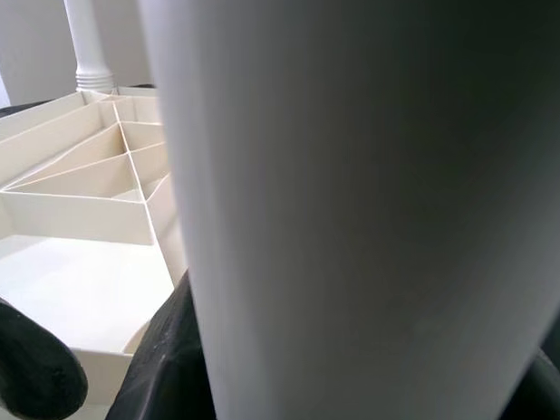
Depth reading at the spot at pixel <487, 231>? A rough figure will do. About 4 cm.
Kindly provide the distance between the spot at pixel <47, 239> and the spot at pixel <487, 231>. A rough figure will do. About 25 cm.
how far away is the spot at pixel <215, 272> from the camera in this shot
A rough figure will do. About 5 cm.
How far is it from the spot at pixel <526, 73> over to the spot at pixel <215, 272>? A rough figure will do. About 4 cm.
